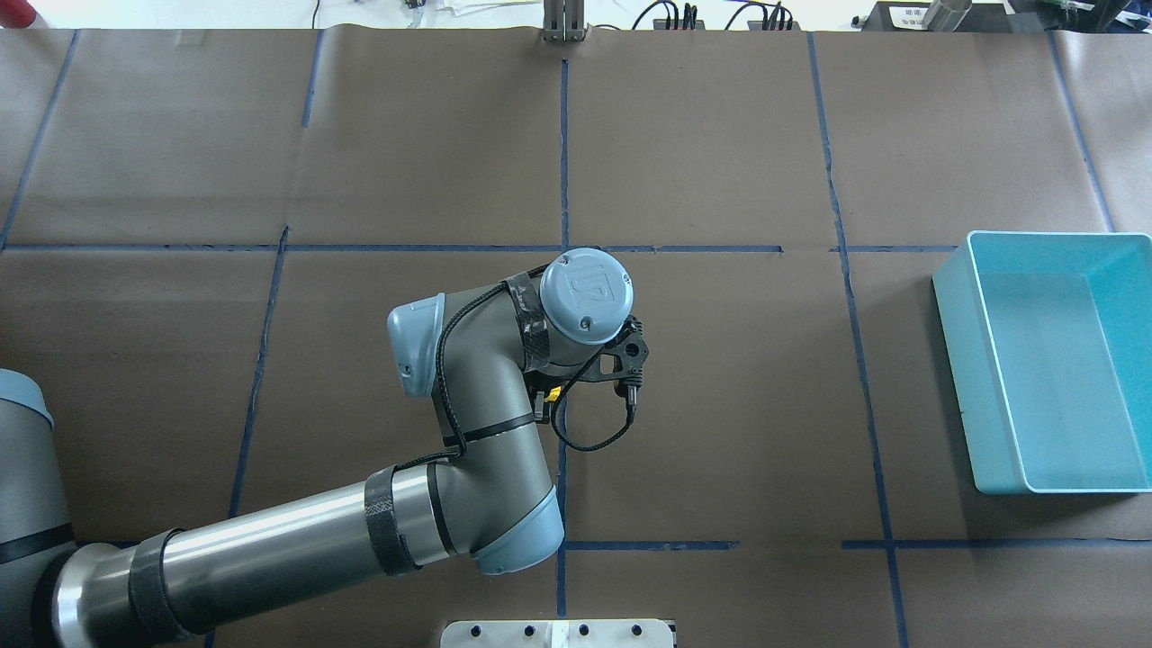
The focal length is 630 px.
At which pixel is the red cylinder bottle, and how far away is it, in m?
(13, 13), 1.141 m
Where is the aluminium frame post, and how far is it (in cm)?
(553, 15), 98.4 cm
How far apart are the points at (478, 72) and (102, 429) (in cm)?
73.1
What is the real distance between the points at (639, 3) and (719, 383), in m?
0.783
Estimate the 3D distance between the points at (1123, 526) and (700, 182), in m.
0.688
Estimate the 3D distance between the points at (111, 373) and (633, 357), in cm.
69.1
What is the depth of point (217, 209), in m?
0.921
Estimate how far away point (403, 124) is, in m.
0.974
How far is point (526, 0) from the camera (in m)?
1.203
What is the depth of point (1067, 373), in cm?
83.1
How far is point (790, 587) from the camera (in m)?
0.742
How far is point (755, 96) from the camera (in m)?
0.991
